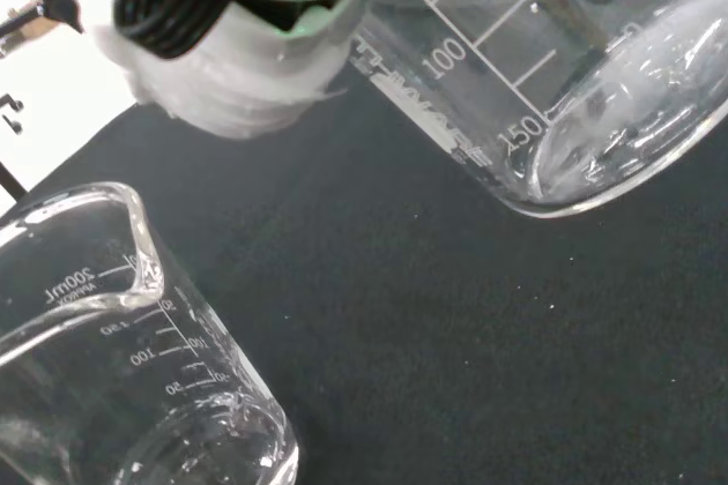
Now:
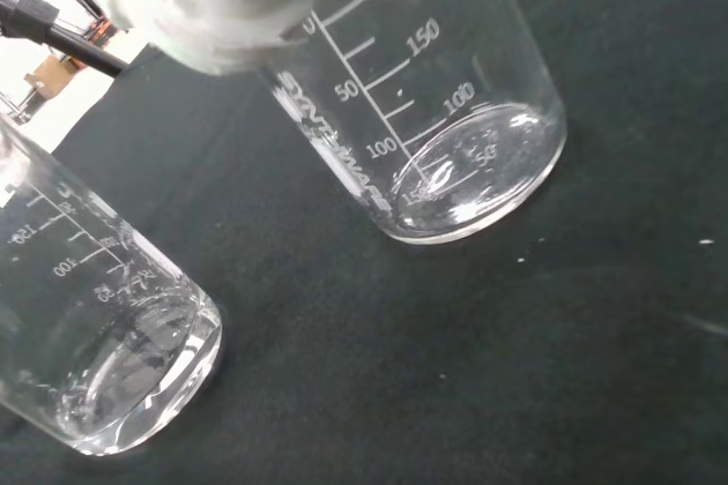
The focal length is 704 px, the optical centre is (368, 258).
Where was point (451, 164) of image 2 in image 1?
moved
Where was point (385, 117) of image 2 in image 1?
moved
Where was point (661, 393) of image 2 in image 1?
out of view
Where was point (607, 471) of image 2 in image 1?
out of view
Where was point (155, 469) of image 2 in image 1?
out of view
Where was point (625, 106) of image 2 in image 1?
out of view
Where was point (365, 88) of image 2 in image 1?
moved
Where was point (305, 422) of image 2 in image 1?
out of view
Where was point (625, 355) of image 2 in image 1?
out of view
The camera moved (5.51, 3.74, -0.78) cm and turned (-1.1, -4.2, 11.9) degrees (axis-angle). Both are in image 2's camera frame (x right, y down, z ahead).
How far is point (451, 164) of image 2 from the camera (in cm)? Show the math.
Same point in image 1: it moved, so can't triangulate
Estimated depth ≈ 18.6 cm
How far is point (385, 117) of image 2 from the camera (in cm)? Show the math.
Same point in image 1: it moved, so can't triangulate
Estimated depth ≈ 17.3 cm
